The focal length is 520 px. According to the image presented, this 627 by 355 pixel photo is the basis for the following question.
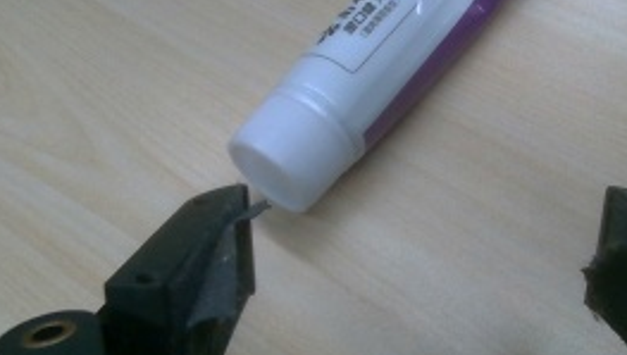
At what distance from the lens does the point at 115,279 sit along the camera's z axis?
6.6cm

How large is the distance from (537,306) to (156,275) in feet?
0.322

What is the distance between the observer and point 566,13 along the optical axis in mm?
175

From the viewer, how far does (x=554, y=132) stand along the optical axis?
5.93 inches

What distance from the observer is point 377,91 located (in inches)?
5.32

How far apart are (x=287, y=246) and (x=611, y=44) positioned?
0.128 metres

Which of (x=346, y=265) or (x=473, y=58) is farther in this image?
(x=473, y=58)

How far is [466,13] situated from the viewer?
0.510 feet

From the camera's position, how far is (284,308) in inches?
5.26

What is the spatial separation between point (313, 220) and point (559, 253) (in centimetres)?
6.7

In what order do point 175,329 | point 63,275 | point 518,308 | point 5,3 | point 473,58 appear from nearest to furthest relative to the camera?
point 175,329 → point 518,308 → point 63,275 → point 473,58 → point 5,3

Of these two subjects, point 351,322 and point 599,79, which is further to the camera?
point 599,79

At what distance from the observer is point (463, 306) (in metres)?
0.128

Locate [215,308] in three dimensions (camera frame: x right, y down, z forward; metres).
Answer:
(-0.014, 0.019, 0.078)

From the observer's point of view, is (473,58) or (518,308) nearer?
(518,308)

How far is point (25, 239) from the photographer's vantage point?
0.153 m

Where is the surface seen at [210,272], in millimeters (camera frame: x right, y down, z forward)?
(-14, 14, 76)

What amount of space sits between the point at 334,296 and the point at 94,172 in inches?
3.24

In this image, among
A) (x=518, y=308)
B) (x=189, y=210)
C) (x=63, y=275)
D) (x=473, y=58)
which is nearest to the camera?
(x=189, y=210)

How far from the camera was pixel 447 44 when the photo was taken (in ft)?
0.497

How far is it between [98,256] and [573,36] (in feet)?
0.538

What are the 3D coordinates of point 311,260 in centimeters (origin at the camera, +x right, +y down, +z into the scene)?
(0.0, 2.2, 13.9)

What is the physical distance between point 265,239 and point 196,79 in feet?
0.211
